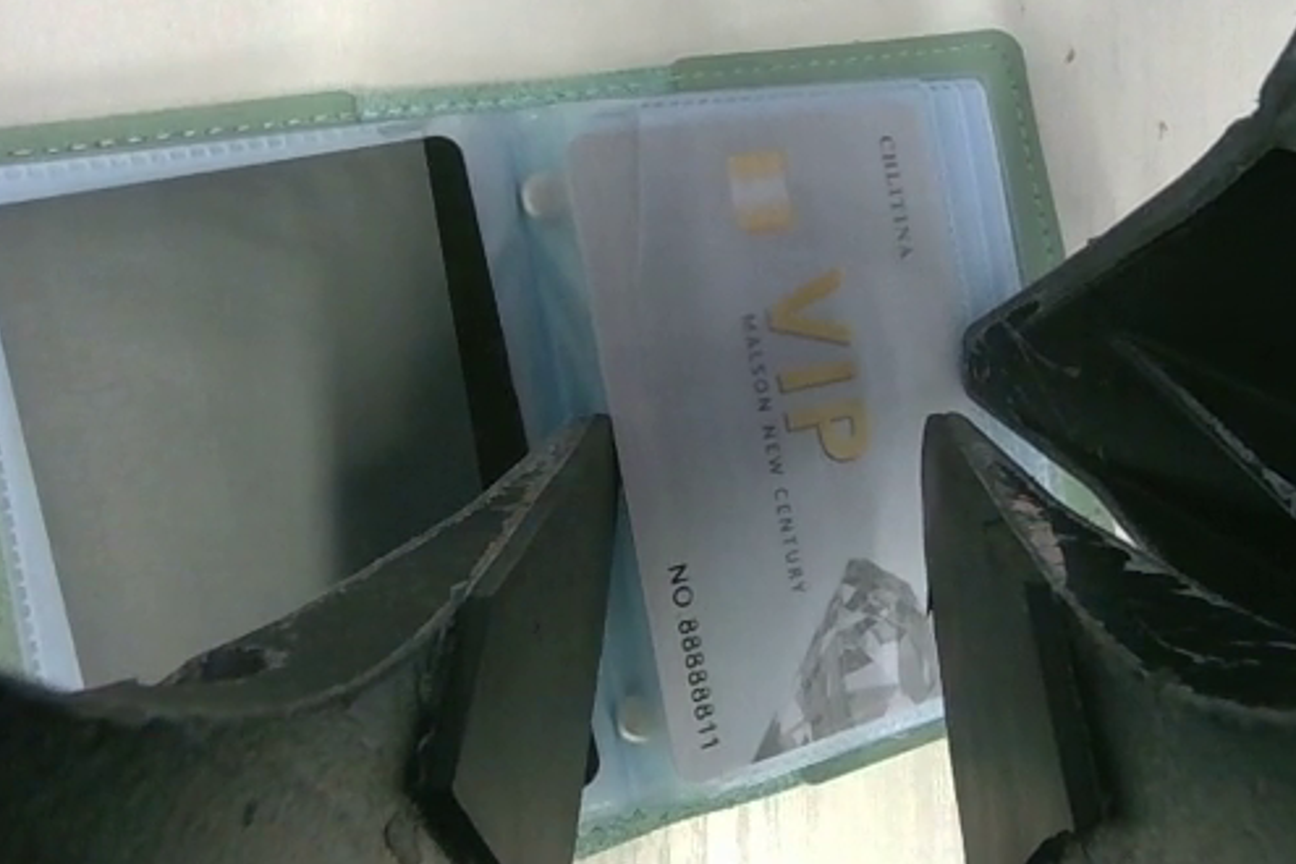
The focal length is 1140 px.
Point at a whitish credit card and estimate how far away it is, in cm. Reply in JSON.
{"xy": [763, 231], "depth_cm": 15.5}
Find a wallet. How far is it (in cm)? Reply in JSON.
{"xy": [223, 325], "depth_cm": 13.6}
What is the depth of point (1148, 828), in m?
0.060
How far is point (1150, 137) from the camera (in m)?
0.189
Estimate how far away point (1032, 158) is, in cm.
17.8
